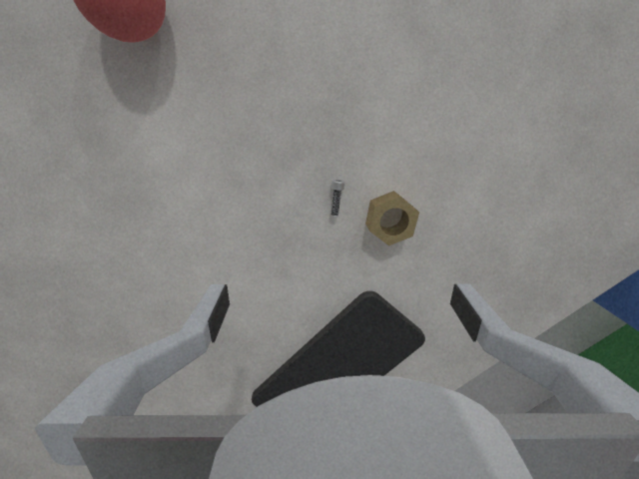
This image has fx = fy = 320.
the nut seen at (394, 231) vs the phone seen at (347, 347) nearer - the nut
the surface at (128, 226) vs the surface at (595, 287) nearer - the surface at (128, 226)
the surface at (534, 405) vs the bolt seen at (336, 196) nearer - the bolt seen at (336, 196)
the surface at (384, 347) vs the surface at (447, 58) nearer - the surface at (447, 58)
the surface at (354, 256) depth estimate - 0.251 meters
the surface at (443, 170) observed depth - 0.228 meters
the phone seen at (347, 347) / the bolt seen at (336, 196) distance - 0.135 meters
